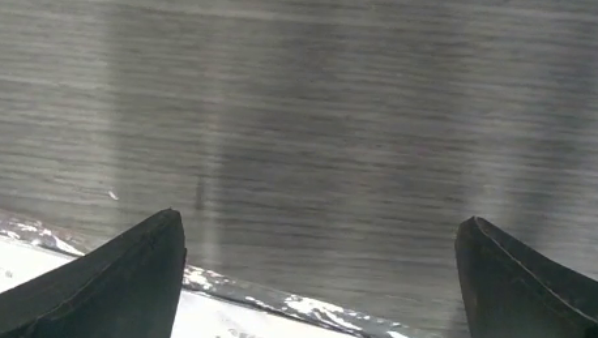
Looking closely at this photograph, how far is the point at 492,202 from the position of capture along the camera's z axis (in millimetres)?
155

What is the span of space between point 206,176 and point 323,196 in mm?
33

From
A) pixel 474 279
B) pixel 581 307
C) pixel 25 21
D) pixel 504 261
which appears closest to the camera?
pixel 581 307

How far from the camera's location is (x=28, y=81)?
156 millimetres

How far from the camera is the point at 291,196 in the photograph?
0.521ft

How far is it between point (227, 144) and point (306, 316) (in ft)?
0.184

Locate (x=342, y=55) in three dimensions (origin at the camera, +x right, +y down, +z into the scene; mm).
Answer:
(12, -30, 148)

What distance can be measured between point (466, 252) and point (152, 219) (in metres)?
0.078

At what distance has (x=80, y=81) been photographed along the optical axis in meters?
0.155

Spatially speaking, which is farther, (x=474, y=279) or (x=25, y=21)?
(x=25, y=21)

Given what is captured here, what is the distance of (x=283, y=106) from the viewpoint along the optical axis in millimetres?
153

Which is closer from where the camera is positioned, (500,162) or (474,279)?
(474,279)

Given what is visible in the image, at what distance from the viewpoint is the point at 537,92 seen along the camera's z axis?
0.147 m

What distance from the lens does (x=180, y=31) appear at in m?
0.150

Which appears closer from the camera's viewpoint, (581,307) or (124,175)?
(581,307)

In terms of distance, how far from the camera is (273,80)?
15.1 centimetres

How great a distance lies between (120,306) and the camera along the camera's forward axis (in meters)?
0.106

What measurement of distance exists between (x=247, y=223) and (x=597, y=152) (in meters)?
0.099

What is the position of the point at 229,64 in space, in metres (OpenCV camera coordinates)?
(-0.018, -0.028, 0.151)

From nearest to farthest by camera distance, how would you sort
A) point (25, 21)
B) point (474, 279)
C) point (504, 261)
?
1. point (504, 261)
2. point (474, 279)
3. point (25, 21)

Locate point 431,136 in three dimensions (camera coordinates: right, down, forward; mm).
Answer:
(36, -9, 152)

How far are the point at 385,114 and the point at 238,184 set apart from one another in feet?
0.148
